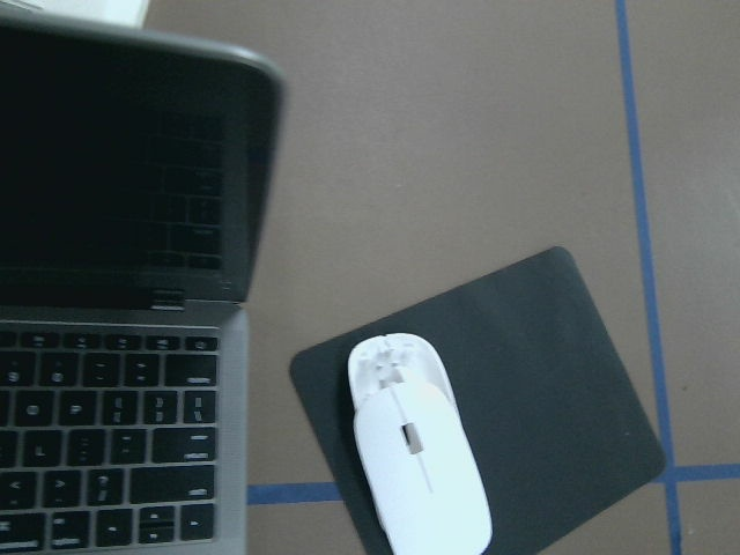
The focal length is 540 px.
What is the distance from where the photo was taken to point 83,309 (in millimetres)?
272

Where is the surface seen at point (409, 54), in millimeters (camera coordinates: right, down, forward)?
(26, -148, 352)

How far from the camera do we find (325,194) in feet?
1.054

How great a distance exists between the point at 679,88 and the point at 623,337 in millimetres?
203

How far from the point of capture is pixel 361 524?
0.294 metres

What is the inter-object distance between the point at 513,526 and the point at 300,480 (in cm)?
13.2

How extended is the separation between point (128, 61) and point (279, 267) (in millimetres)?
205

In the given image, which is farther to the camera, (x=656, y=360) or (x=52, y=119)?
(x=656, y=360)

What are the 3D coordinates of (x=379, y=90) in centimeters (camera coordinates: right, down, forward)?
(0.6, -12.1, 34.2)

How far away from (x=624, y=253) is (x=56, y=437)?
0.359 meters

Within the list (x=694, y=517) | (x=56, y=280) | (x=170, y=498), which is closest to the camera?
(x=56, y=280)

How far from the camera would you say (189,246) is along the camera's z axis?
8.11 inches

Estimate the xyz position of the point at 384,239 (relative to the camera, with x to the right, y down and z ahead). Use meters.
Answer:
(0.009, -0.024, 0.326)

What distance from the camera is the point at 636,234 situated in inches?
14.81

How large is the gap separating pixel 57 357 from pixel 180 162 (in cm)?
17.4

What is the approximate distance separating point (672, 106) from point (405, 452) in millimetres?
326

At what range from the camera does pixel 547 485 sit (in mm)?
327

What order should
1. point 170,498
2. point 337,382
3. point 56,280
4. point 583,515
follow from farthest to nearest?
point 583,515, point 337,382, point 170,498, point 56,280

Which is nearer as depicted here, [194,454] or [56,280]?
[56,280]

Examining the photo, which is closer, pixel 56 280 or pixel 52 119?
pixel 52 119

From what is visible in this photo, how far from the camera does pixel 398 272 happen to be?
1.067ft

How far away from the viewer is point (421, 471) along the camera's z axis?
0.971 feet

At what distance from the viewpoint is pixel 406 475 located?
29.5 cm
